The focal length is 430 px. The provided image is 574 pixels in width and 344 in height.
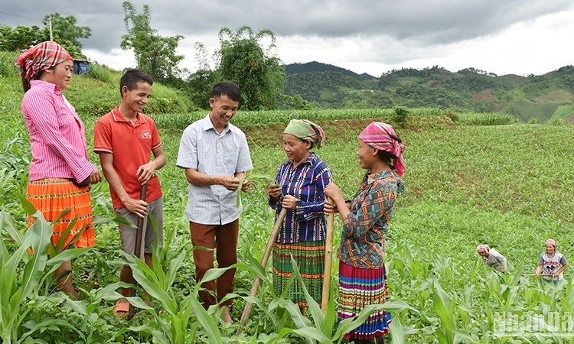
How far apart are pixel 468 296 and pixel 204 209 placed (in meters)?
2.04

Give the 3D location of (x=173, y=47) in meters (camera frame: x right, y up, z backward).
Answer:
(-7.99, 8.74, -30.20)

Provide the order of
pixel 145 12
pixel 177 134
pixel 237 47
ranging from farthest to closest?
pixel 145 12 → pixel 237 47 → pixel 177 134

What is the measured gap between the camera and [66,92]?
596 inches

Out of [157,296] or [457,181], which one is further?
[457,181]

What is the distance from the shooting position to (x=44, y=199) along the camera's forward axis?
2365 mm

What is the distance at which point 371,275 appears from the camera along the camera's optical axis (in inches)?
96.7

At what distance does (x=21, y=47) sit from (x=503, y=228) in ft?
73.9

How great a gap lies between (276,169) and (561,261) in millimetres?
7585

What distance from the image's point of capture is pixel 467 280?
14.2 feet

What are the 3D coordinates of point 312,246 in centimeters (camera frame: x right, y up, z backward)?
(16, -47, -273)

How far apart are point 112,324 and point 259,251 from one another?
141 cm

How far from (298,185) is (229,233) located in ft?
2.04

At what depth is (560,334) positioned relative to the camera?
2775 mm

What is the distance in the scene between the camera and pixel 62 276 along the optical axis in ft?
7.99

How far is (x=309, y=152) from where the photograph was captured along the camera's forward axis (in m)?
2.75

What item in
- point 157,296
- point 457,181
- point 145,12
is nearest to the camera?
point 157,296

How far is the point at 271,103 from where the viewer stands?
25.9 m

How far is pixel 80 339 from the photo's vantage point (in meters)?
2.21

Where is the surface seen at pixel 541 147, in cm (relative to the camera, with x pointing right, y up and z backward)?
(944, 92, -1595)

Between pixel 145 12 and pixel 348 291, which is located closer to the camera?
pixel 348 291

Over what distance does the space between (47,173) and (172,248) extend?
4.79ft
